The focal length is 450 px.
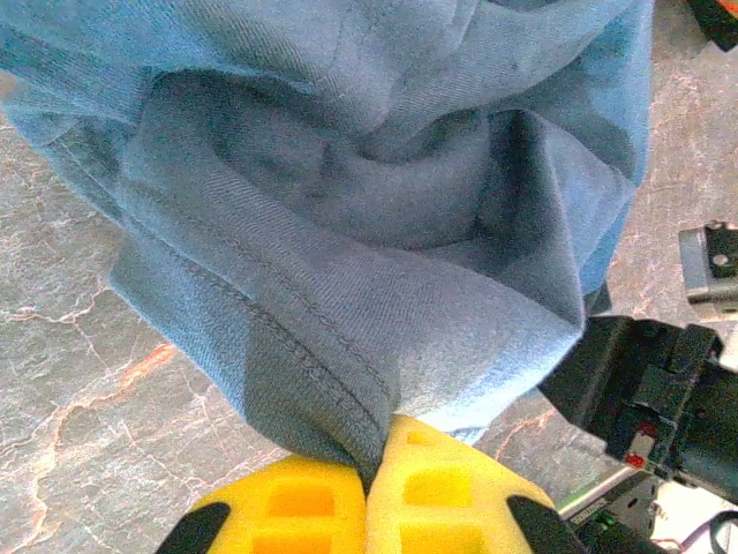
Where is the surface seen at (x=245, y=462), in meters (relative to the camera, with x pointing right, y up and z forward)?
(-0.051, -0.079, 0.194)

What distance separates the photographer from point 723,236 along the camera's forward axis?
217mm

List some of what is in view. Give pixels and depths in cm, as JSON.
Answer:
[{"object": "cloth", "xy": [347, 208], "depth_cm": 14.2}]

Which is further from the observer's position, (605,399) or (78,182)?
(605,399)

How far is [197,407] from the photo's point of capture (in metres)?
0.179

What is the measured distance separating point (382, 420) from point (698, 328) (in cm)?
17.8

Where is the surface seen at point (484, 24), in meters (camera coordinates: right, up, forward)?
(0.032, 0.066, 0.117)

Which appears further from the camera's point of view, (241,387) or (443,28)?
(443,28)

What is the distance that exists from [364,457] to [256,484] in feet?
0.057

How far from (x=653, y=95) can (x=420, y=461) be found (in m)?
0.359

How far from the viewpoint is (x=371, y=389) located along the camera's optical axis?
0.258 ft

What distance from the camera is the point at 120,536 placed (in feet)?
0.562

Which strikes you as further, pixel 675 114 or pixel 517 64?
pixel 675 114

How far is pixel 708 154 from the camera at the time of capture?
385 mm

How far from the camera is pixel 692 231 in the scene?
227 millimetres

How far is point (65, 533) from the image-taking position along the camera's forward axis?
0.527 feet

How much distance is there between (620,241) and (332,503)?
33.4cm

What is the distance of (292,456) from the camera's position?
7.8cm
